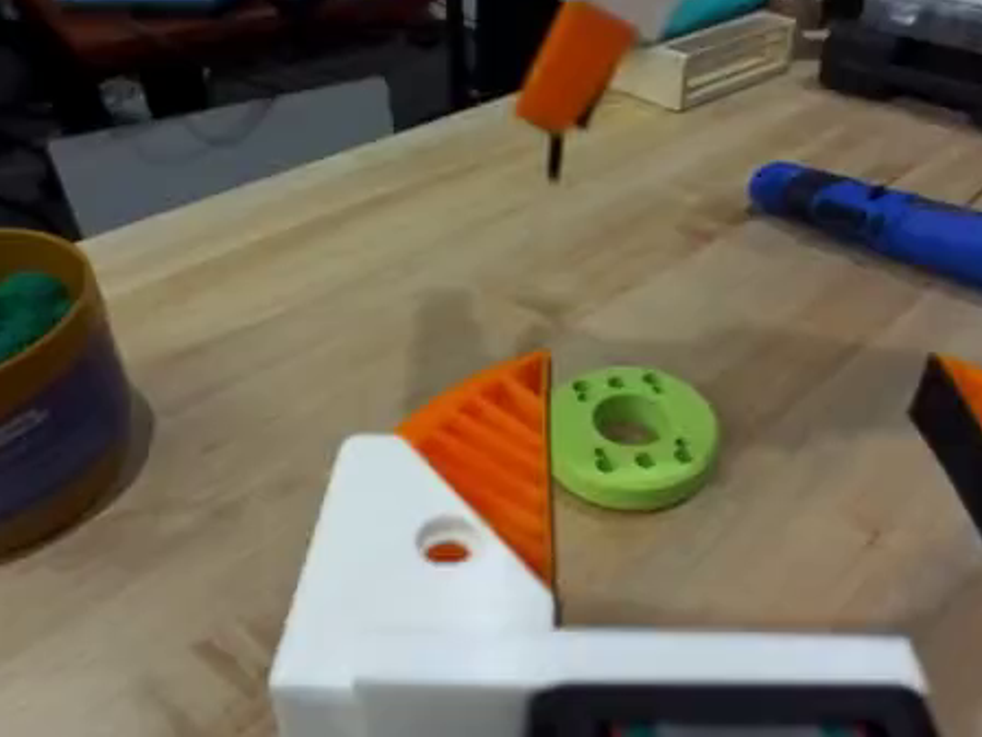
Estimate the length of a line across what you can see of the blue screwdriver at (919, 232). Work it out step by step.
Actual size ≈ 4.3 cm
Edges: (911, 263), (929, 200)
Size in pixels = √((929 − 911)² + (263 − 200)²) = 66 px
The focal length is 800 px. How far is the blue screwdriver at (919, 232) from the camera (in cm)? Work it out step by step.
Depth = focal length × actual size ÷ size in pixels = 800 × 4.3 ÷ 66 = 52.1 cm
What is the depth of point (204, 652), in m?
0.318
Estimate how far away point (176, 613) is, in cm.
33.2
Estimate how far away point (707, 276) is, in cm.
54.1
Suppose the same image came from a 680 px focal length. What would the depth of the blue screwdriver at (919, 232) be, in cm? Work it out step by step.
Depth = focal length × actual size ÷ size in pixels = 680 × 4.3 ÷ 66 = 44.3 cm
